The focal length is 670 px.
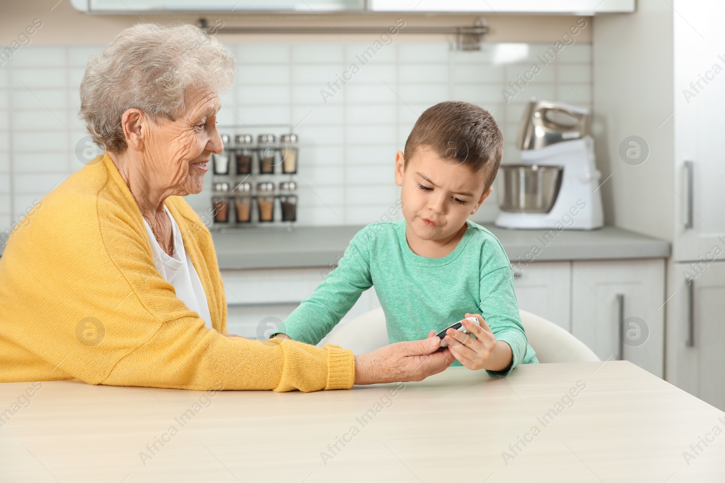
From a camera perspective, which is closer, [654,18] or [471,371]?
[471,371]

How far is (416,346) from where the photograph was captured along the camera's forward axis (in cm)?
94

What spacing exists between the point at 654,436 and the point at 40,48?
2427mm

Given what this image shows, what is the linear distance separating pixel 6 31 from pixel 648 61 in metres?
2.25

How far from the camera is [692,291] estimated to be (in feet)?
6.89

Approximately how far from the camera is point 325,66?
100 inches

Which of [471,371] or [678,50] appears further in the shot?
[678,50]

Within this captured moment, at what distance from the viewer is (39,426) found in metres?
0.81

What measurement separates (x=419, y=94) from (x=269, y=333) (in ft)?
5.47

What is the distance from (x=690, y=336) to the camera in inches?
84.0

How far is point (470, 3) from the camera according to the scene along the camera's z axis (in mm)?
2217

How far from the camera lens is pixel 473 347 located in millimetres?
924

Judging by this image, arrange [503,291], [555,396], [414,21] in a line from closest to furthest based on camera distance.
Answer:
[555,396], [503,291], [414,21]

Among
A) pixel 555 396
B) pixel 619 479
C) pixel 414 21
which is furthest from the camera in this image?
pixel 414 21

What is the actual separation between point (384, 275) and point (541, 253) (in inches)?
38.8

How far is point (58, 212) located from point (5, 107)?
1820mm

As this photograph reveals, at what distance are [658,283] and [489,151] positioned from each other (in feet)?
4.31

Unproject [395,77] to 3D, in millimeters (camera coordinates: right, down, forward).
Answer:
(126, -633, 2572)

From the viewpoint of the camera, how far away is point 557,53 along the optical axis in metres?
2.61

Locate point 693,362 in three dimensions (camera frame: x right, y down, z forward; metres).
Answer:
(1.06, 0.39, 2.15)

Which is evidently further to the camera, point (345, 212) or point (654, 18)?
point (345, 212)

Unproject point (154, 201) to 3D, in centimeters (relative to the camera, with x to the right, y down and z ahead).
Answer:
(-36, -7, 116)

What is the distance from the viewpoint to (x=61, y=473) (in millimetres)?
696
